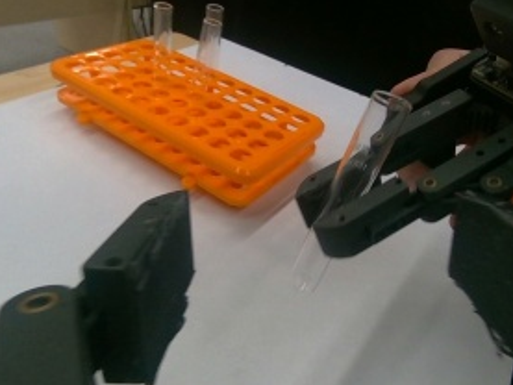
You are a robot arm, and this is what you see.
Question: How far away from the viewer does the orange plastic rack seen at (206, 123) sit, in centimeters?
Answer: Depth: 33.9 centimeters.

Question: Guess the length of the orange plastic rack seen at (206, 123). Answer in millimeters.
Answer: I'd put the orange plastic rack seen at (206, 123) at 249 millimeters.

